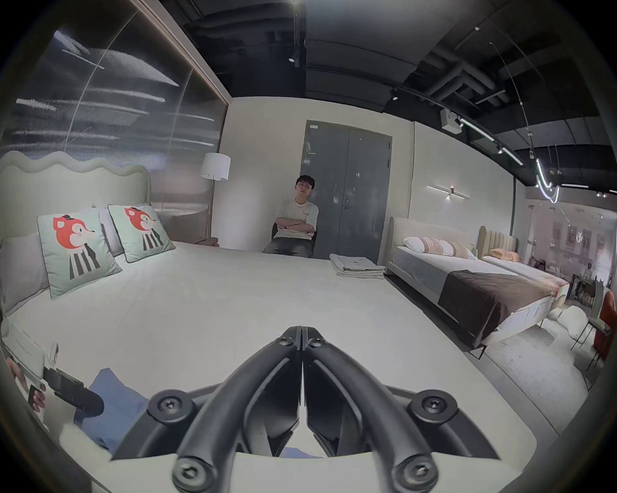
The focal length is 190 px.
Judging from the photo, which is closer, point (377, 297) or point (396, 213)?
point (377, 297)

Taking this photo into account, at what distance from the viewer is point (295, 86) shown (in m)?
2.413

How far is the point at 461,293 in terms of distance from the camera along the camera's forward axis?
1.220 metres

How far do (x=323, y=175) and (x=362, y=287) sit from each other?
2245 mm

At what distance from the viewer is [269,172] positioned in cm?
267.6

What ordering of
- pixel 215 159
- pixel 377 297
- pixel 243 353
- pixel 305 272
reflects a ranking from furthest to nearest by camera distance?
1. pixel 215 159
2. pixel 305 272
3. pixel 377 297
4. pixel 243 353

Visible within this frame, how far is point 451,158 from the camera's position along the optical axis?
2686 mm

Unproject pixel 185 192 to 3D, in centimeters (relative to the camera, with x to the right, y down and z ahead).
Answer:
(-153.2, -67.9, 196.7)

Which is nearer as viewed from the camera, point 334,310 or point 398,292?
point 334,310

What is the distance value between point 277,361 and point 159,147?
2.172 metres

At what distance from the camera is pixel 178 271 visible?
77.4 cm

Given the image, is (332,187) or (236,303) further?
(332,187)

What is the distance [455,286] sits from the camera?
131.1 cm

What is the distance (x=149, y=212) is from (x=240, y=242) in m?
1.855

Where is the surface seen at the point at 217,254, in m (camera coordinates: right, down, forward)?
(-0.600, 0.050, 1.159)

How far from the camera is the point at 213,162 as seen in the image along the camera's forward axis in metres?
1.899

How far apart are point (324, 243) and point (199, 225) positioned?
6.265ft

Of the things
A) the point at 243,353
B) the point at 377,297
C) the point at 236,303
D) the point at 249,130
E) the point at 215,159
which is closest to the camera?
the point at 243,353

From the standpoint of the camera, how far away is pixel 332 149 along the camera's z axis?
2668mm

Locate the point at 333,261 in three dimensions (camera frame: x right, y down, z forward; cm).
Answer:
(16.2, 9.6, 123.7)

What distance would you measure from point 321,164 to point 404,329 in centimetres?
265.7

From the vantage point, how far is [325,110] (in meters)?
2.528

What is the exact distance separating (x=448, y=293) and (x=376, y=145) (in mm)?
2443
